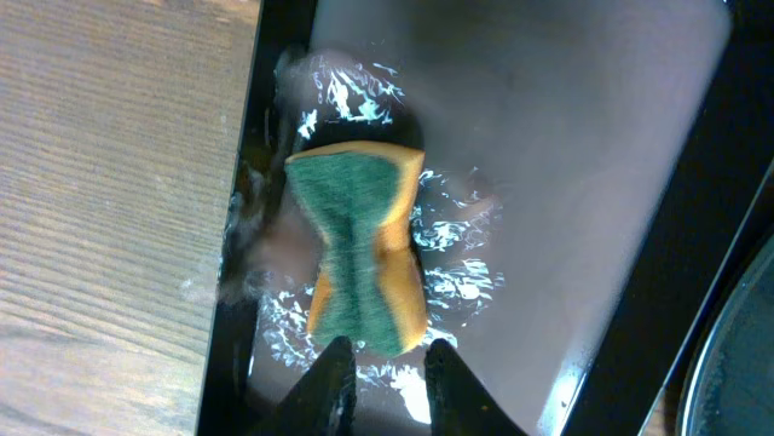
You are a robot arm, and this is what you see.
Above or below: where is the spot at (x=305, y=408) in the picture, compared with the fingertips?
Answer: below
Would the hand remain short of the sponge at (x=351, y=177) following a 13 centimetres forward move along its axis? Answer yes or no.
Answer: no
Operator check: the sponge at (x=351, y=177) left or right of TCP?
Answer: left
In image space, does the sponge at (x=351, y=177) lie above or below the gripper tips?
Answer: above
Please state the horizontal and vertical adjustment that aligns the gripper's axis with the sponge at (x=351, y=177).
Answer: left: 1.4 centimetres / up: 2.2 centimetres
